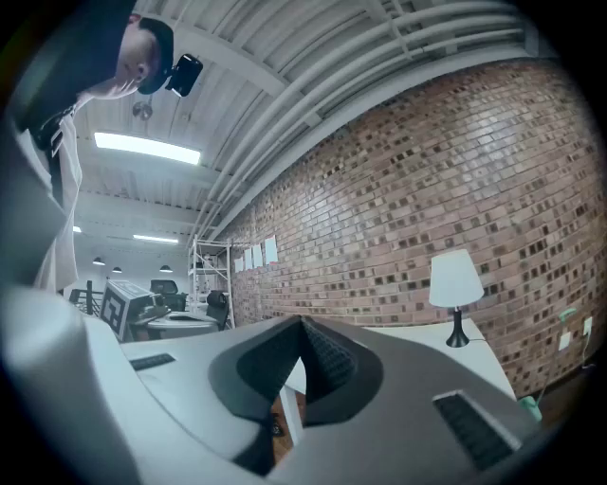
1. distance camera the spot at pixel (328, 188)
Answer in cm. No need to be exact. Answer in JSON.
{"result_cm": 108}
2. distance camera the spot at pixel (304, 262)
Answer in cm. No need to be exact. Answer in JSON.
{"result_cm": 117}
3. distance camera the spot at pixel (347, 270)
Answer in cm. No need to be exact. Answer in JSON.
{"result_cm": 92}
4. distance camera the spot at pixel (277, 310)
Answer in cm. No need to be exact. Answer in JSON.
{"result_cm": 134}
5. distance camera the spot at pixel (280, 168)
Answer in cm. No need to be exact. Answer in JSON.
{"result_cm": 155}
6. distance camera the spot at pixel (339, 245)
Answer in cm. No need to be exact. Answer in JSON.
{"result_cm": 98}
